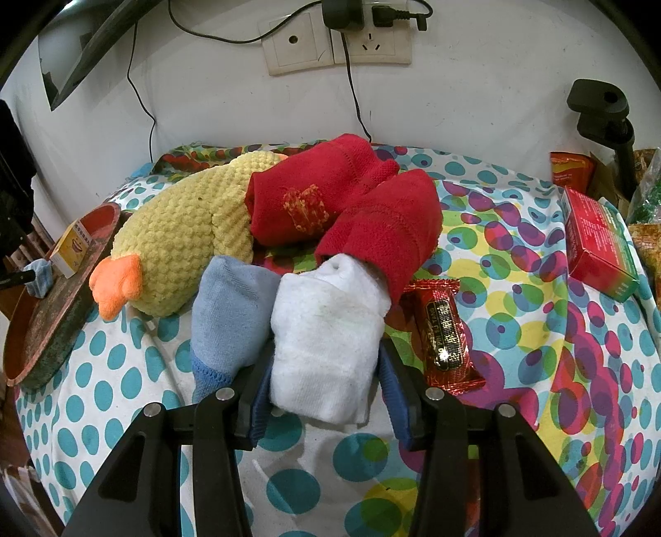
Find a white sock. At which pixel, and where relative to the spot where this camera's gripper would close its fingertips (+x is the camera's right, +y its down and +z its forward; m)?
(326, 343), offset (-0.002, -0.013, -0.036)

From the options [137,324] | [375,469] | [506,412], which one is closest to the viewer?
[506,412]

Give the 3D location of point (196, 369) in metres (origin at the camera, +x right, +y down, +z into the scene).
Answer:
(-0.056, 0.037, 0.091)

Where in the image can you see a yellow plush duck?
[182, 240]

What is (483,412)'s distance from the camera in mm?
66

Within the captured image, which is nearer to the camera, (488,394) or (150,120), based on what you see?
(488,394)

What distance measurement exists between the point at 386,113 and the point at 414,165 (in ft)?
0.241

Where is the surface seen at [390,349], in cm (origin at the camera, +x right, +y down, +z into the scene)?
(2.5, 2.9, 10.1)

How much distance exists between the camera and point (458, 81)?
0.185 metres

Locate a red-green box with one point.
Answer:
[599,244]

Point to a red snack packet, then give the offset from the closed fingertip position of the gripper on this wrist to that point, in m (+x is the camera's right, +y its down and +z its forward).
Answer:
(446, 335), offset (0.054, -0.011, -0.020)

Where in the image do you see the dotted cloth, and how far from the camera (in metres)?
(124, 393), 0.123 metres

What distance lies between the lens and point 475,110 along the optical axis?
0.668ft

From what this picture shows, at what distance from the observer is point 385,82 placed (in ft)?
0.705

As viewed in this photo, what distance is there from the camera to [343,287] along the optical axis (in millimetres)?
100

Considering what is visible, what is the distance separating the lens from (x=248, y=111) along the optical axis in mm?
281

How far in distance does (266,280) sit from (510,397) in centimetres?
13.4

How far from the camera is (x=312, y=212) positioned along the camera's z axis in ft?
0.488

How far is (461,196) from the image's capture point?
0.203 metres

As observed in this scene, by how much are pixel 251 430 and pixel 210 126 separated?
0.405 meters

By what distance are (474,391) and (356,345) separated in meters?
0.071

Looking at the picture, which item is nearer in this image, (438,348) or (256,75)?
(438,348)
